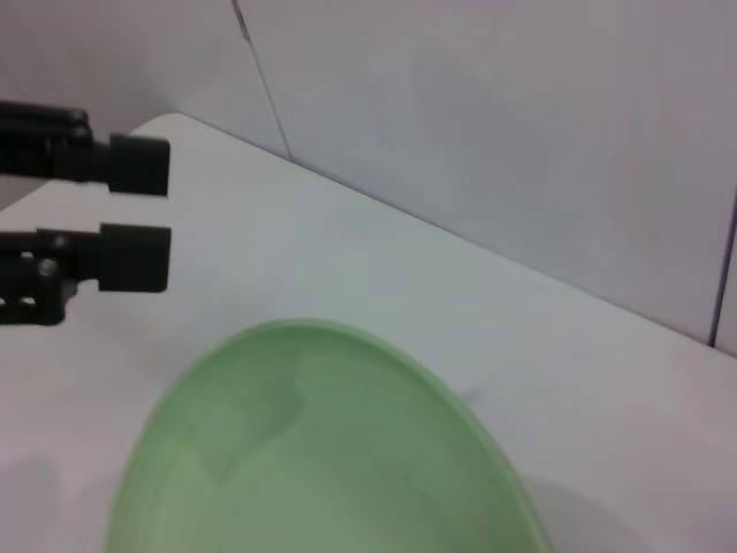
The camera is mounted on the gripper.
The surface at (x=632, y=104) appears at a camera distance of 34.7 centimeters.
Measured in 3D, the distance from the surface at (x=532, y=272) to the surface at (x=541, y=510) is 17.6 centimeters.
The camera sees the surface at (x=63, y=406) at a depth of 48.5 centimeters.
The depth of the surface at (x=310, y=101) is 55.5 centimeters.
In this photo, of the surface at (x=532, y=272) and the surface at (x=541, y=510), the more distant one is the surface at (x=532, y=272).
The nearer to the camera, of the surface at (x=703, y=498) and the surface at (x=36, y=409), is the surface at (x=703, y=498).
